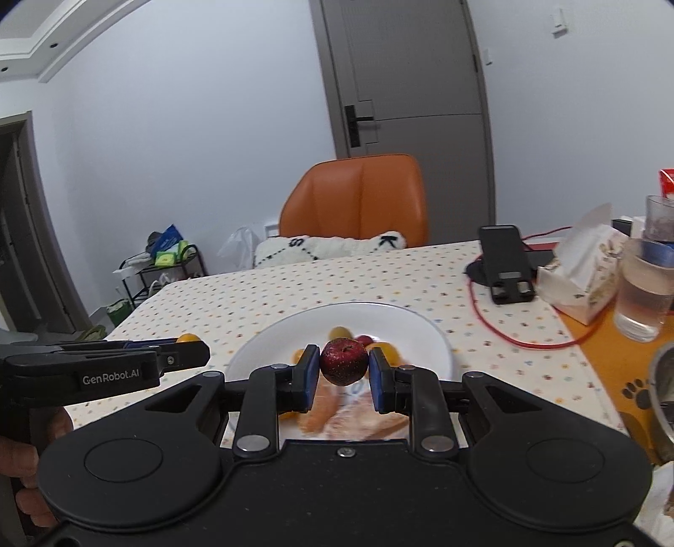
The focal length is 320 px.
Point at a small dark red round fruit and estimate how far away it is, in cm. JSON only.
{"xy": [345, 361], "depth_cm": 12.9}
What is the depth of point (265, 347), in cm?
32.1
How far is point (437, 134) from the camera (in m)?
1.567
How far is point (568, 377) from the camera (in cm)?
23.0
